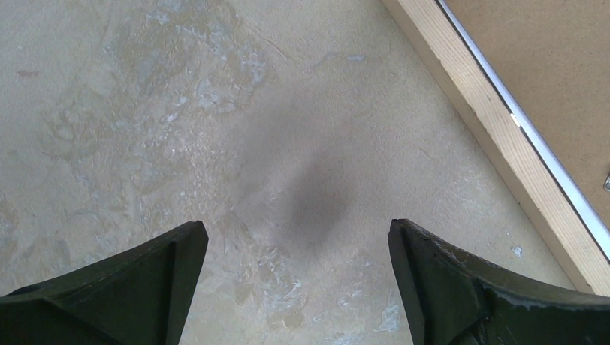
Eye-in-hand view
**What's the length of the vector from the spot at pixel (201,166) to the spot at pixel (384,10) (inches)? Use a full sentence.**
Taking depth into account, the spot at pixel (201,166) and the spot at pixel (384,10) are 5.4 in apart.

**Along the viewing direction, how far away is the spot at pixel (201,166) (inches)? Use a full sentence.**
Relative to the camera, the spot at pixel (201,166) sits at a depth of 7.7 in.

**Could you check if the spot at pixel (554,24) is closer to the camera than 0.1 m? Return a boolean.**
False

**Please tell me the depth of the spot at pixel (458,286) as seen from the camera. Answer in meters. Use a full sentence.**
Looking through the camera, the spot at pixel (458,286) is about 0.084 m away.

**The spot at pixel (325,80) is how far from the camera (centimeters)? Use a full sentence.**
In camera coordinates, the spot at pixel (325,80) has a depth of 18.2 cm.

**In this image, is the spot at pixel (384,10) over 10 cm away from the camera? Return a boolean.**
True

